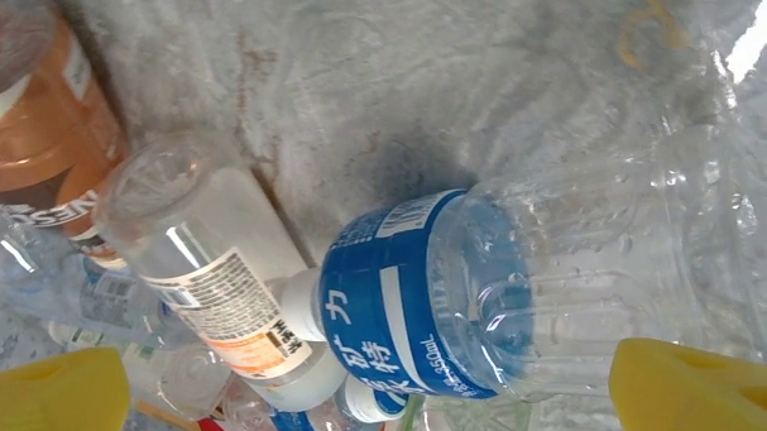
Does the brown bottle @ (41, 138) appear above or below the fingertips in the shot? Above.
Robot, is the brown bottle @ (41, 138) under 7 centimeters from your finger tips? No.
